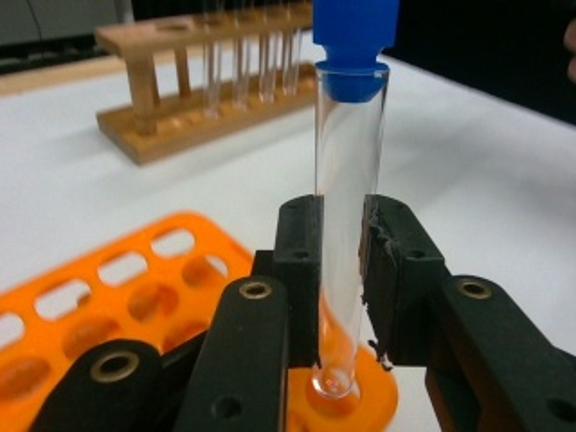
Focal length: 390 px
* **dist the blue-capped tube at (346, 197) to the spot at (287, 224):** 0.018 m.
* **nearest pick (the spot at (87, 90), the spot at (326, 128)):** The spot at (326, 128).
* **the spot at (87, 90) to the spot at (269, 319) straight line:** 0.388 m.
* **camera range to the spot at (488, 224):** 0.271 m.
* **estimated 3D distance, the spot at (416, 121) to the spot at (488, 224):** 0.152 m.
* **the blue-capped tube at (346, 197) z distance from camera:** 0.077 m.
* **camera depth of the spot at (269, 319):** 0.064 m.
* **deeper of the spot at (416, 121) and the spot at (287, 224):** The spot at (416, 121).
